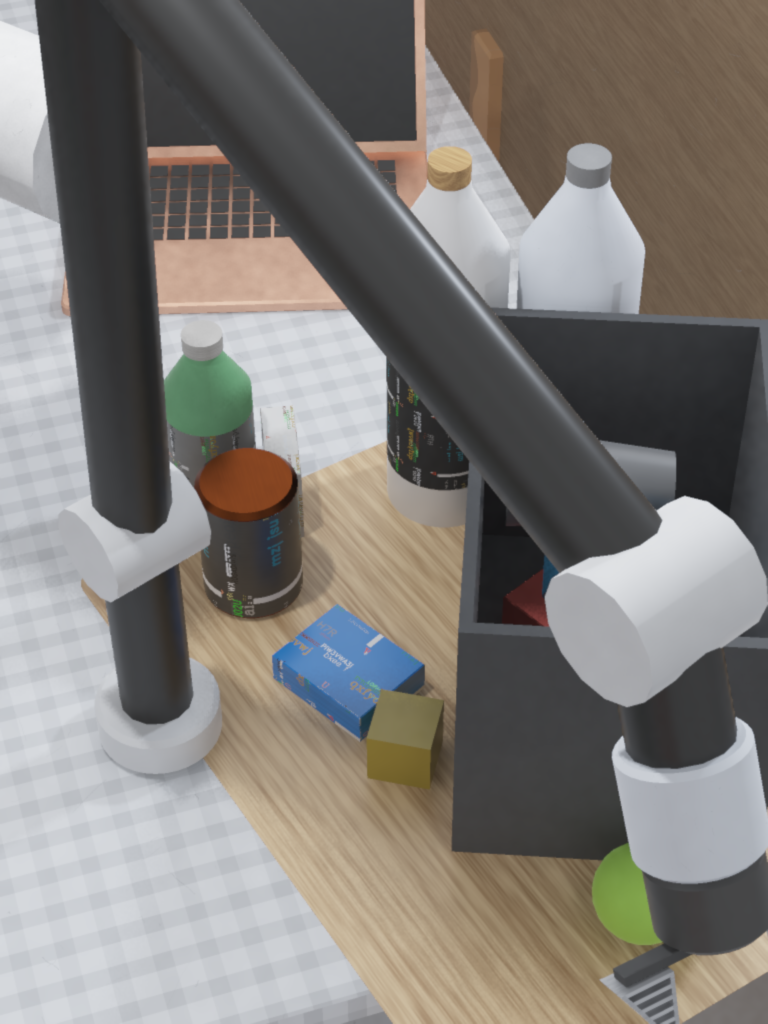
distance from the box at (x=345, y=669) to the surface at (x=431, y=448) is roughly 19 cm
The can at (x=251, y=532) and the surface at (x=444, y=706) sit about 18 cm from each other.
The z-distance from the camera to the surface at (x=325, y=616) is 147 cm.
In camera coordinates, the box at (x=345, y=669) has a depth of 143 cm.
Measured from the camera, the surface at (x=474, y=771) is 129 cm away.
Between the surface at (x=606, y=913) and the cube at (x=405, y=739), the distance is 18 cm.
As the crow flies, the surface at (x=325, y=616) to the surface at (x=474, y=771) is 22 cm.
